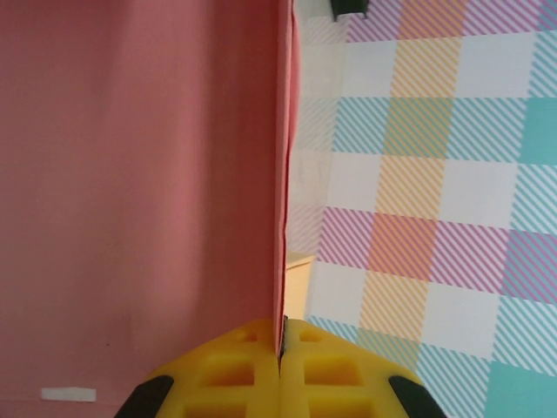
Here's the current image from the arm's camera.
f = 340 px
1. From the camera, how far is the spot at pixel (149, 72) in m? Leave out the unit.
0.107
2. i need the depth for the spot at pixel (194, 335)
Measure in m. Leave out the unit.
0.115
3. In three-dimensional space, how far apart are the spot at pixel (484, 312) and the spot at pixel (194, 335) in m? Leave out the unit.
0.470
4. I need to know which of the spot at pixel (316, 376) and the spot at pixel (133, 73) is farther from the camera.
spot at pixel (133, 73)
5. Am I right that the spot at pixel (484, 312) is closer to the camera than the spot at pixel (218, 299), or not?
nope
